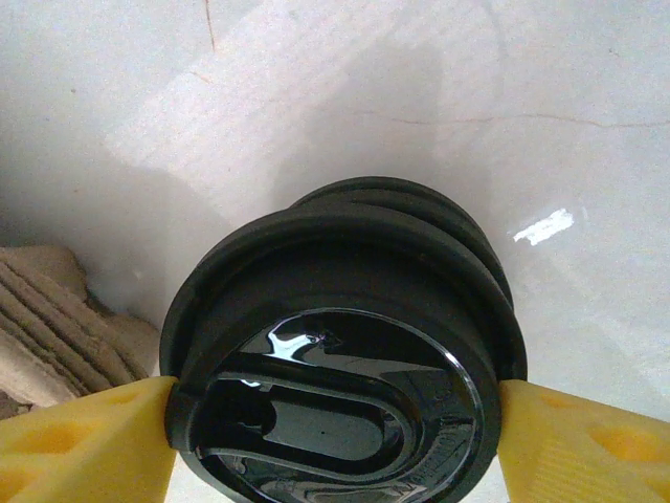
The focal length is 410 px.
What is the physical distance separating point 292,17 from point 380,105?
0.118 feet

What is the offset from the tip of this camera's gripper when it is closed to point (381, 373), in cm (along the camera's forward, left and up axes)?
(-1.3, -0.8, 1.0)

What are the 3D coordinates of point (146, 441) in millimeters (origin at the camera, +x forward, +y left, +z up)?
(76, 35, -36)

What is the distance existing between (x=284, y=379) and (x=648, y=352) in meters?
0.13

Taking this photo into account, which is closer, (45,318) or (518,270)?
(45,318)

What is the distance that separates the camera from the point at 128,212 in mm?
149

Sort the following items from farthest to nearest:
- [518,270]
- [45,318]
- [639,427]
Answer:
[518,270], [45,318], [639,427]

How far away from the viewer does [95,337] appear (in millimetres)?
116

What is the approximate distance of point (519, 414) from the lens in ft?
0.27

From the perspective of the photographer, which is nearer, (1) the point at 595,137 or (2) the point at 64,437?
(2) the point at 64,437

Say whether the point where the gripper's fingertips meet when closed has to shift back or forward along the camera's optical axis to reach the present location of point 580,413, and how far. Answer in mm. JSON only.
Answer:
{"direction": "back", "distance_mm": 20}

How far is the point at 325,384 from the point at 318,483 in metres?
0.03

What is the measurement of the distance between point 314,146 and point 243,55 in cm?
3.5

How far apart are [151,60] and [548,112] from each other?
122 millimetres

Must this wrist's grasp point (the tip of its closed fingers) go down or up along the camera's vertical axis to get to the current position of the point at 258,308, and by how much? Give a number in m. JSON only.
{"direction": "up", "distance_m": 0.023}

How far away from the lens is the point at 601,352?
144 millimetres

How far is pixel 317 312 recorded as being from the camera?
77 millimetres

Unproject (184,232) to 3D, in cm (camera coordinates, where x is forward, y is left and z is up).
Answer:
(14.9, 5.4, 0.7)

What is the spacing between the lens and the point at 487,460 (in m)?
0.09

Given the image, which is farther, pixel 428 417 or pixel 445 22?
pixel 445 22

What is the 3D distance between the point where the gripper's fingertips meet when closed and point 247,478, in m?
0.03

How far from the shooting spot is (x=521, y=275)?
13.8 cm

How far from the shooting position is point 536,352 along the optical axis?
0.15 meters

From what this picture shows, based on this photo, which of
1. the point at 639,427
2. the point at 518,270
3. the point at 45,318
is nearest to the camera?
the point at 639,427

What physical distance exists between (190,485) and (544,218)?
0.20 m

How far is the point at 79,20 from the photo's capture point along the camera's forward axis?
0.13m

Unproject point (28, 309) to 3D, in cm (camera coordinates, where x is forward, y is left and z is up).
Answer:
(10.8, 8.0, -1.5)
